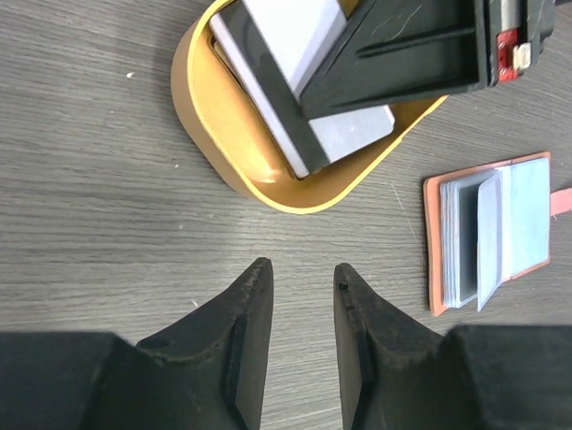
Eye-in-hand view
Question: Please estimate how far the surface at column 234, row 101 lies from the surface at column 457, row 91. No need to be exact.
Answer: 10 centimetres

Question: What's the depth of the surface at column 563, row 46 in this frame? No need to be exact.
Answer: About 33 centimetres from the camera.

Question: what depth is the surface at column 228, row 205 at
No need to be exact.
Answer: The camera is 22 centimetres from the surface at column 228, row 205.

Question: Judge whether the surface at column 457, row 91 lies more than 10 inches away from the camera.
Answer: No

